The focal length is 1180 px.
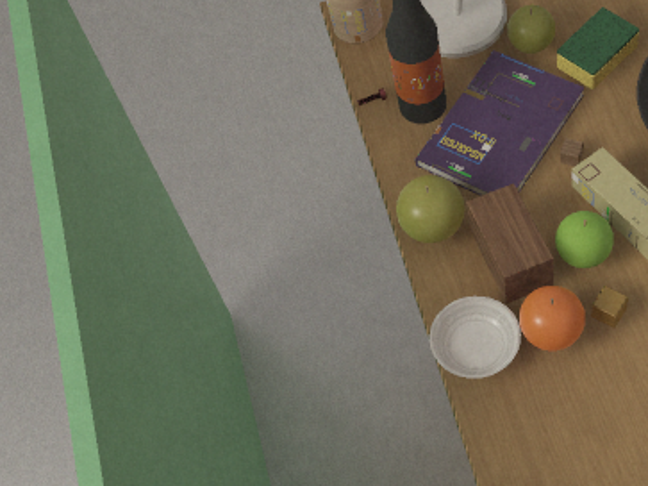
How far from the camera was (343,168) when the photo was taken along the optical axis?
2.358 metres

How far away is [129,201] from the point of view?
1.509m

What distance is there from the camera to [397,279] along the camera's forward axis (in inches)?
86.89

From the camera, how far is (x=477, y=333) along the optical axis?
130.0 cm

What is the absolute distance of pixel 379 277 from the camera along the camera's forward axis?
2216mm

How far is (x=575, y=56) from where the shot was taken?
4.717 ft

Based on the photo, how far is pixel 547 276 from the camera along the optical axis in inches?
51.01

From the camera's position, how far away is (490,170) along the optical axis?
139.5 cm

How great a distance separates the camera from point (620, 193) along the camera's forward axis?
1.321 metres
